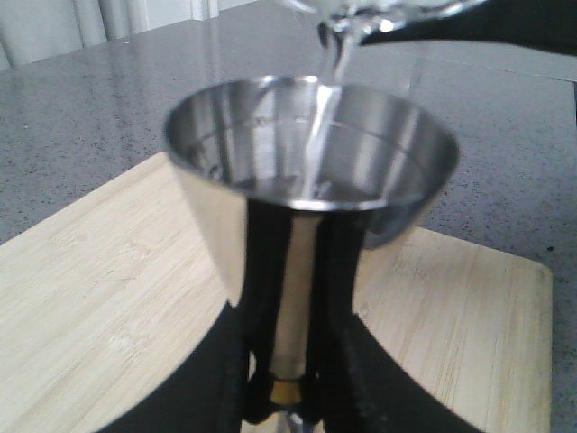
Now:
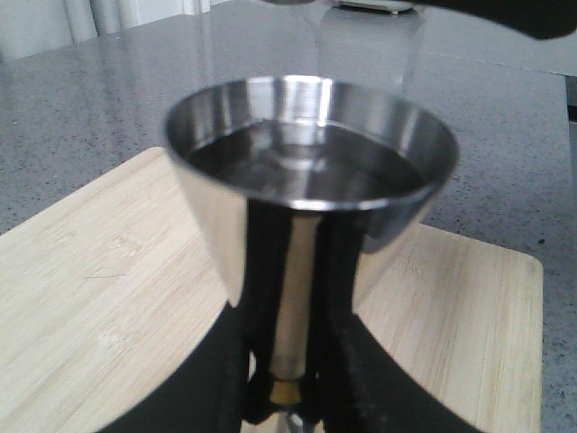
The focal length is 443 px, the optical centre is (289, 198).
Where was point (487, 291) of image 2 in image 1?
[496, 299]
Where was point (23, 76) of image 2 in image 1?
[34, 80]
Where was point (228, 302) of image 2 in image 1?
on the gripper
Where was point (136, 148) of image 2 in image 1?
[145, 152]
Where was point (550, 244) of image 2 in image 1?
[559, 251]
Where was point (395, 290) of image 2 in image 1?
[403, 296]
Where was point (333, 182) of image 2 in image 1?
moved
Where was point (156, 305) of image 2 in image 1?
[165, 309]
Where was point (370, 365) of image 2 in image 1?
on the gripper
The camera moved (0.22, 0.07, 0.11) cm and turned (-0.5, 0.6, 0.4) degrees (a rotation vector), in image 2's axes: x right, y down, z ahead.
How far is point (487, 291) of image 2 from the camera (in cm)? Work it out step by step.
Match in image 1: (496, 299)
Lens distortion: small
With the camera's turn undone = (496, 299) rotated by (0.5, -0.6, -0.4) degrees = (491, 293)
Parallax in x = 491 - 487 = 4 px, too small to triangulate
Depth ≈ 23.1 cm
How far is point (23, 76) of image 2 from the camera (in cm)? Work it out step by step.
Match in image 1: (34, 80)
Lens distortion: small
With the camera's turn undone = (34, 80) rotated by (0.5, -0.6, -0.4) degrees = (26, 77)
Parallax in x = 26 - 23 = 3 px, too small to triangulate
Depth ≈ 51.9 cm
